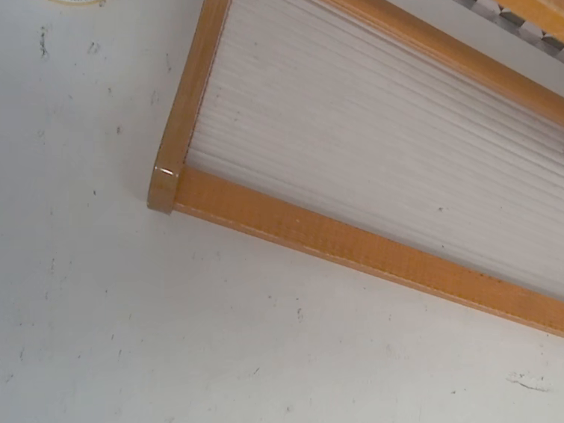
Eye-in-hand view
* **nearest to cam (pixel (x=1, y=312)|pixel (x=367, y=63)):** Pixel (x=1, y=312)
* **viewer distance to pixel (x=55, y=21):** 29.7cm
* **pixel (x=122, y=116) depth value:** 28.9cm
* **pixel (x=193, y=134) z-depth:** 28.2cm
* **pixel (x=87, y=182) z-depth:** 27.1cm
